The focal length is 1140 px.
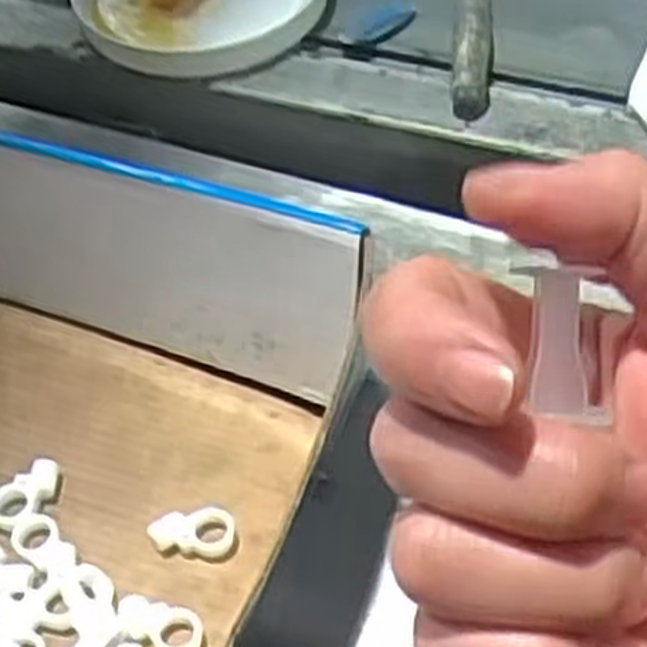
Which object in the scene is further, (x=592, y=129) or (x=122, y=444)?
(x=592, y=129)

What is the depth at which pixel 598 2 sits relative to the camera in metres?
0.585

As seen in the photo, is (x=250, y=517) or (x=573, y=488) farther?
(x=250, y=517)

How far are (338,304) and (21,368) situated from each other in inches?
5.64

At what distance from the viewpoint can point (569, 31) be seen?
57.5 cm

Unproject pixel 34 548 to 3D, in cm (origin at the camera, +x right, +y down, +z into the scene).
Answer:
(-10.5, 8.2, 40.8)

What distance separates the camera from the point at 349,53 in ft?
1.878

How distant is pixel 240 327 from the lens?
0.446m

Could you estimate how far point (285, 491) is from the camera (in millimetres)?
423

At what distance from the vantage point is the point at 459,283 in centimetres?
19.9

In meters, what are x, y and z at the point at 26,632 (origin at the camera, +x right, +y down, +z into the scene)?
(-0.102, 0.106, 0.383)

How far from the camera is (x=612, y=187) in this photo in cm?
19.2

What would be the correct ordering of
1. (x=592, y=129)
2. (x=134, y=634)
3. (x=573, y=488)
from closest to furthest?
1. (x=573, y=488)
2. (x=134, y=634)
3. (x=592, y=129)

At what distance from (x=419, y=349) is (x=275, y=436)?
0.270 m

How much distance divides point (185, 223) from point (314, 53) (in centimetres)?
17.9

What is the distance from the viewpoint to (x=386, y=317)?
183 mm

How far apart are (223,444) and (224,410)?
0.055 ft

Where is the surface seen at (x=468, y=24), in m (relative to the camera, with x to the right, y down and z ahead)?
(0.069, -0.141, 0.550)

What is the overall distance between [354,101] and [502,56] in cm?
8.0

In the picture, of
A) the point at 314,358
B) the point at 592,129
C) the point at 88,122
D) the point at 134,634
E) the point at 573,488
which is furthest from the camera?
the point at 88,122

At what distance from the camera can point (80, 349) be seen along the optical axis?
0.477 metres

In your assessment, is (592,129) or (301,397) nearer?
(301,397)

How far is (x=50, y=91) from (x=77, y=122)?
28mm
